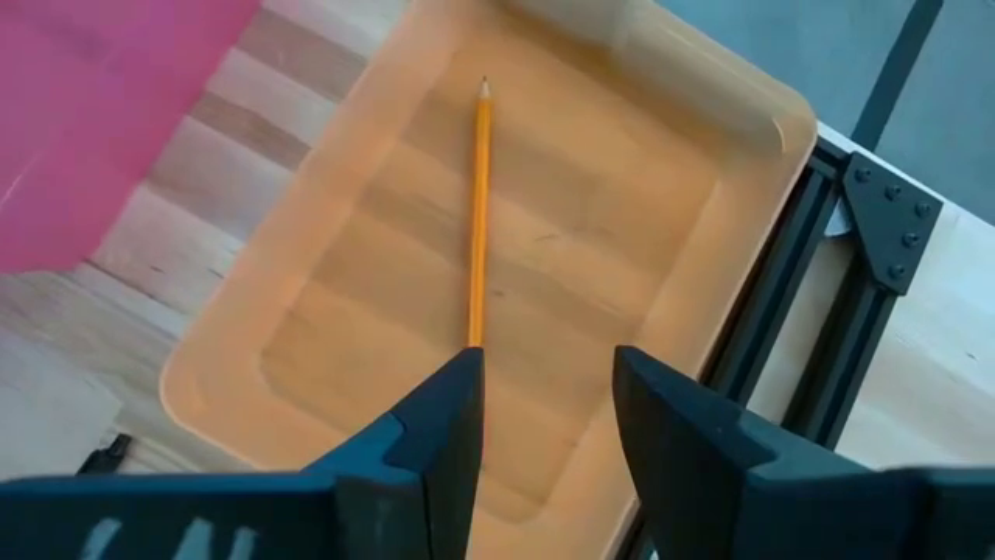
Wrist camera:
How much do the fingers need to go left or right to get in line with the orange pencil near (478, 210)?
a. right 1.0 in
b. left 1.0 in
b.
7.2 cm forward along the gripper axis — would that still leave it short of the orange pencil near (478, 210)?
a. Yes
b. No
a.
